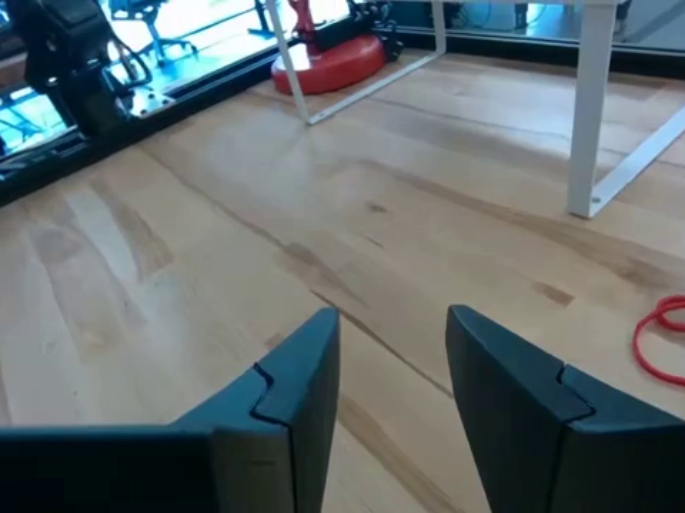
* **camera range to the spot at x=598, y=281:** 24.3 centimetres
* **farther from camera (the spot at x=370, y=403 vs the spot at x=73, y=20):** the spot at x=73, y=20
* **closest to lens, the spot at x=307, y=406 or the spot at x=500, y=94:** the spot at x=307, y=406
* **depth reading for the spot at x=324, y=167:** 41.4 centimetres
* **depth to the spot at x=410, y=254:** 29.7 centimetres
